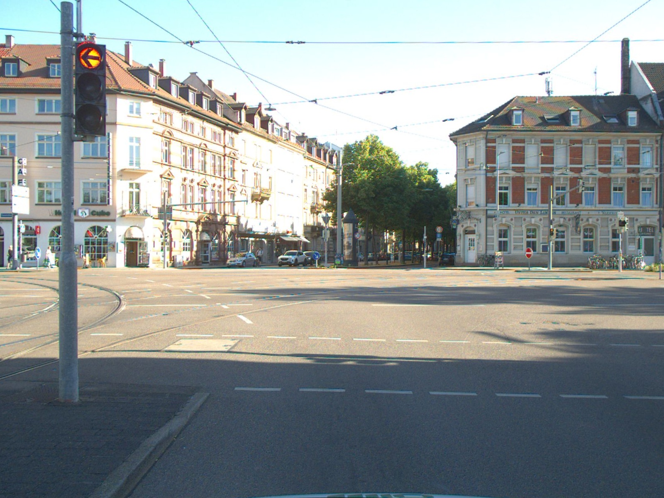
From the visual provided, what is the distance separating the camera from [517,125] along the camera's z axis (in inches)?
2277

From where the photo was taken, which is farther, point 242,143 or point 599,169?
point 242,143

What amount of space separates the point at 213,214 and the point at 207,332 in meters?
61.2

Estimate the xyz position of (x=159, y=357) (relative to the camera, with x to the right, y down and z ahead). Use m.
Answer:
(-2.18, 1.31, 8.53)

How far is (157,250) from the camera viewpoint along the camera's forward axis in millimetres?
59970

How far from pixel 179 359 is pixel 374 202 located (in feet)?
199

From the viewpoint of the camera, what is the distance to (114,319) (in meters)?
13.2

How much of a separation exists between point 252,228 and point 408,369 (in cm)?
7155

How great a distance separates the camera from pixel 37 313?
14390mm

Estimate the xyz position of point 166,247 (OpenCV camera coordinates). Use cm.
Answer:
(-1429, -12, 5807)

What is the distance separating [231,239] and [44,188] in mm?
22226

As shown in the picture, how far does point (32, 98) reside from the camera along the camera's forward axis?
2263 inches

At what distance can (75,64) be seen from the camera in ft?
20.4

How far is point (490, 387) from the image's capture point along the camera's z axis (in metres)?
7.32

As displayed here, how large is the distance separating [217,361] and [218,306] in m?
7.73

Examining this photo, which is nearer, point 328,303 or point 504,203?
point 328,303

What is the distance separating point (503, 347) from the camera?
10086 mm

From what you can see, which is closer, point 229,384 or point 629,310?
point 229,384

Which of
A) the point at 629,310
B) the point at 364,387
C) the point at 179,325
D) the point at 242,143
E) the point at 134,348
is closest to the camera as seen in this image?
the point at 364,387

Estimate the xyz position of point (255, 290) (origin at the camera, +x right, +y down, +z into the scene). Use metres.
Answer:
(-2.40, 1.26, 21.15)

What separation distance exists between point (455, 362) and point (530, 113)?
2167 inches

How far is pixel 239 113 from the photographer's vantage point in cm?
7682

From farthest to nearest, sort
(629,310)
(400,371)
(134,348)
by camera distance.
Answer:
(629,310) > (134,348) > (400,371)
